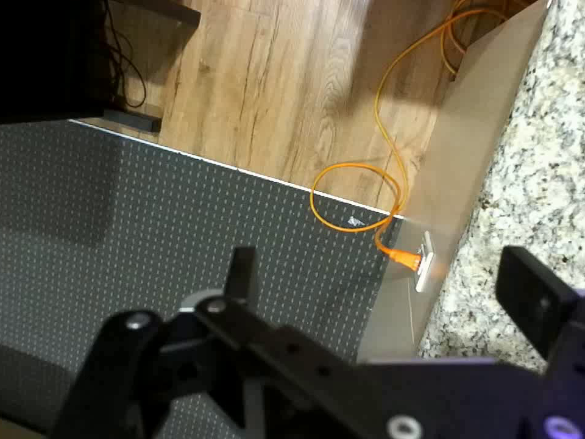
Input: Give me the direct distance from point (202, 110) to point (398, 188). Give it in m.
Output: 0.61 metres
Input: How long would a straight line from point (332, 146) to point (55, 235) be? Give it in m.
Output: 0.97 metres
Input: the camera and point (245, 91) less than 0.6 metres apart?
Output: no
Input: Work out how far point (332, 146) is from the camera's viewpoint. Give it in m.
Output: 1.27 metres
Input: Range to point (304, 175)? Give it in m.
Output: 1.30 metres
